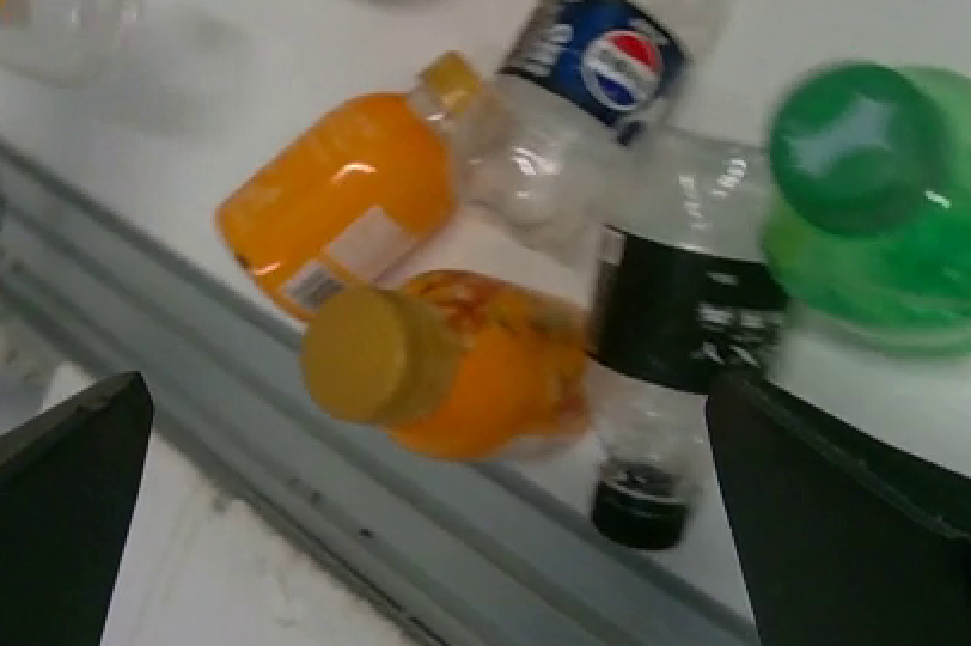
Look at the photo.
Prompt: Which side of the orange plastic bottle seen at <359, 192>, right or left in the image, would need padding to protect it from a sideways knock against the Pepsi bottle seen at <630, 13>?
Response: right

Prompt: Looking through the camera, which side of the orange plastic bottle seen at <359, 192> does the Pepsi bottle seen at <630, 13> sit on, left or right?
Response: right

